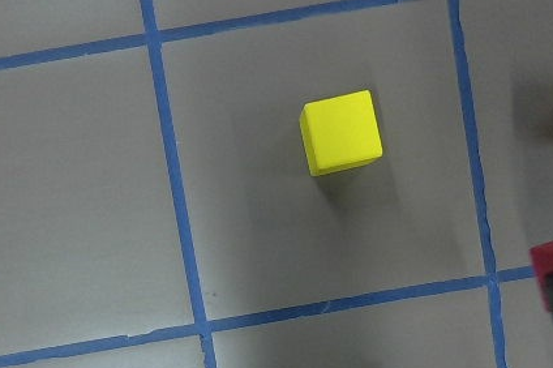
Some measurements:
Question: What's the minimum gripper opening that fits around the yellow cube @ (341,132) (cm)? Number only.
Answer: 5.3

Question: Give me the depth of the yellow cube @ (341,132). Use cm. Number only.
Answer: 44.4

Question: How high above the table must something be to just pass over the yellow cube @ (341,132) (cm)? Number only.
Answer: 4.8

